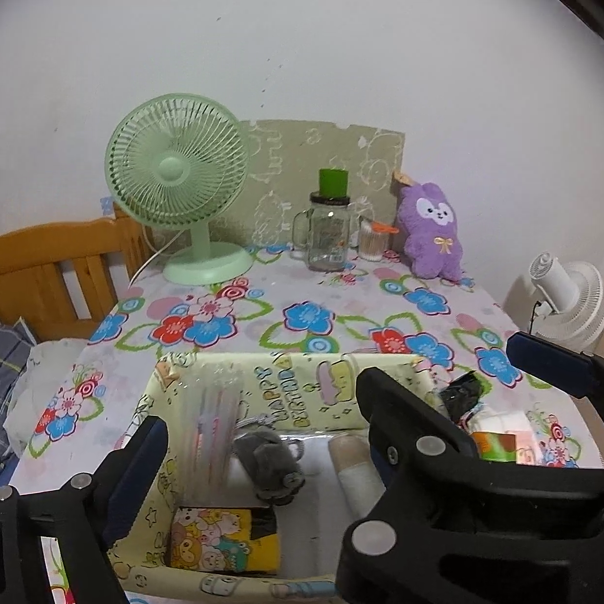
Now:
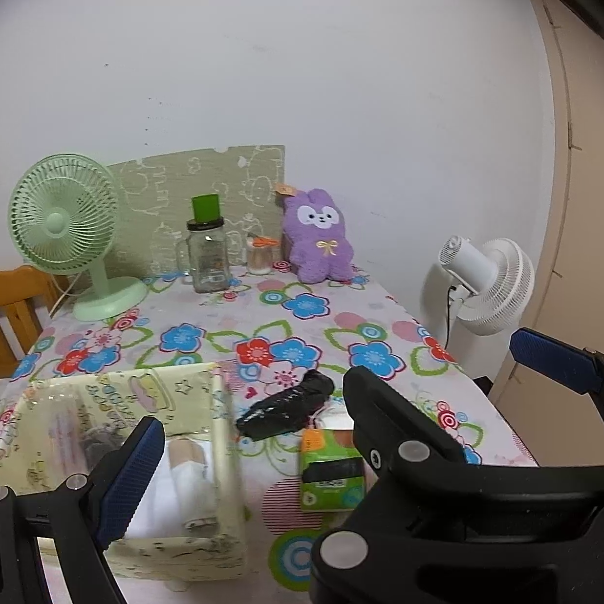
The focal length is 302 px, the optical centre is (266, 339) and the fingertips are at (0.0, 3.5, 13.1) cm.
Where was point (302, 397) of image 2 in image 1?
[464, 398]
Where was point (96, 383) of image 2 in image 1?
[270, 365]
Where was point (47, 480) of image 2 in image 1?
[175, 482]
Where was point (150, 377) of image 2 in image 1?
[346, 365]
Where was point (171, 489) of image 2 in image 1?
[340, 494]
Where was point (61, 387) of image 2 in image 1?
[217, 366]
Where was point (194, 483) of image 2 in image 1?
[374, 486]
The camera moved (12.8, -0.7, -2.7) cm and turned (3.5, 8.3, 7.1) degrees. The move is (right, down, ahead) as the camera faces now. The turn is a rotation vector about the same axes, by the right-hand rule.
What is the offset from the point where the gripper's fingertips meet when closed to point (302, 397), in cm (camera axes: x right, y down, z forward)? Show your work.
Match in image 1: (464, 398)
Lens distortion: too large to triangulate
Estimated depth ≈ 29.3 cm
Right of the camera ≈ 3.5 cm
Down from the camera ≈ 5.8 cm
Offset = (right, down, depth) − fingertips = (3.5, 5.8, 29.3) − (0.0, 3.5, 13.1) = (3.5, 2.3, 16.2) cm
Between the fingers? no
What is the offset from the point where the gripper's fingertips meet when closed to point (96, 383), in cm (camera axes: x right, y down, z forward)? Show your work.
Match in image 1: (270, 365)
Lens distortion: too large to triangulate
Estimated depth ≈ 23.6 cm
Right of the camera ≈ -15.3 cm
Down from the camera ≈ 3.9 cm
Offset = (right, down, depth) − fingertips = (-15.3, 3.9, 23.6) − (0.0, 3.5, 13.1) = (-15.3, 0.4, 10.5) cm
Between the fingers? no
